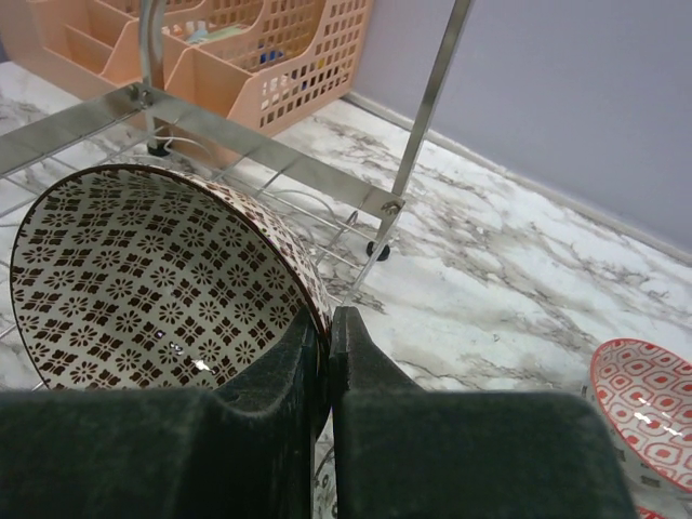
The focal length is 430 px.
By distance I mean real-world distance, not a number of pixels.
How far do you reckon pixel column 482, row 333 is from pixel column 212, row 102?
38 centimetres

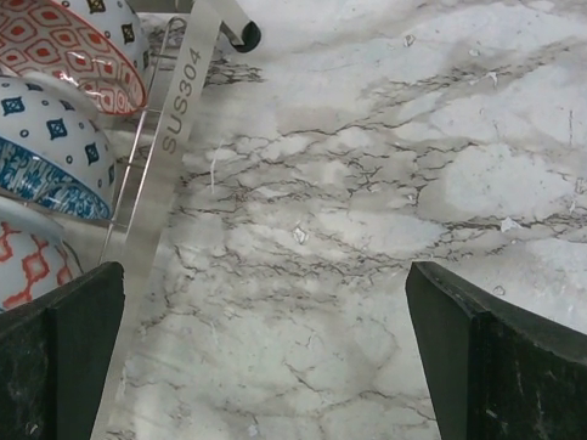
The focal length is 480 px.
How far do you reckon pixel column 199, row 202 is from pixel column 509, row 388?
27 centimetres

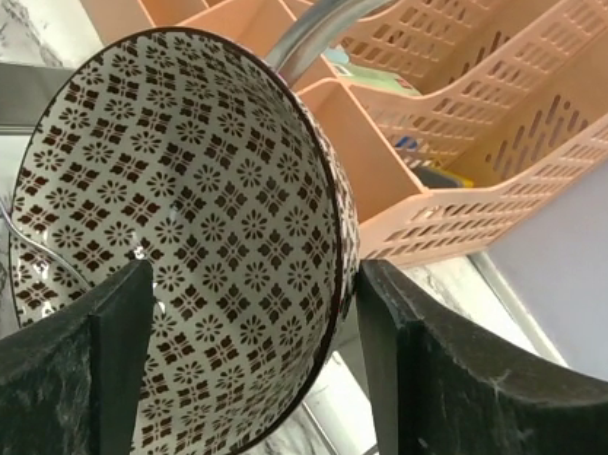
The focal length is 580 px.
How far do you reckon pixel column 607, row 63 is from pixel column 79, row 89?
44 centimetres

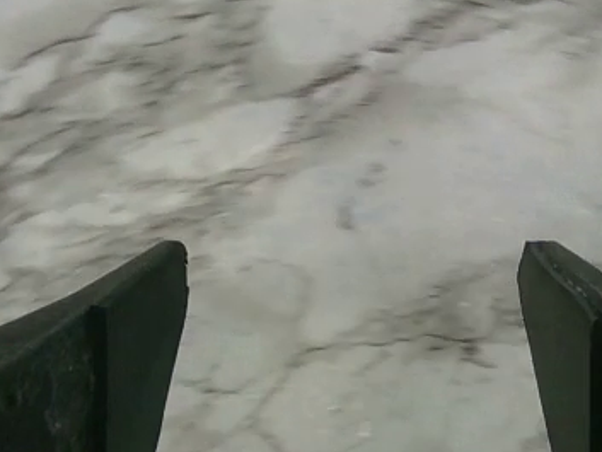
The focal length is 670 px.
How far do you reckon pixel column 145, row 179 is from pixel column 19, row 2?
9 centimetres

